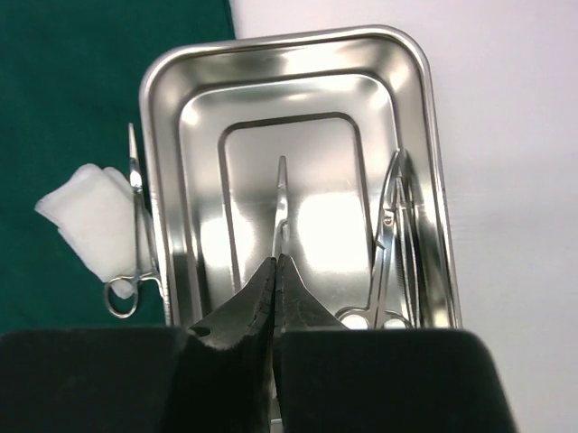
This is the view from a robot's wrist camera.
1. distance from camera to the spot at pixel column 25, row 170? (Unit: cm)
24.0 cm
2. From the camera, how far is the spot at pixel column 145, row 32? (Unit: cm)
23.7 cm
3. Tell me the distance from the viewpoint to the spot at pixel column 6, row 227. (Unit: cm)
24.0 cm
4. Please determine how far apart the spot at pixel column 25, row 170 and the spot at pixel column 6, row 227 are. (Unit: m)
0.041 m
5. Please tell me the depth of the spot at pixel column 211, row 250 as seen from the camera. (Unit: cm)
23.5 cm
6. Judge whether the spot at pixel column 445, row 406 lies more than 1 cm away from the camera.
yes
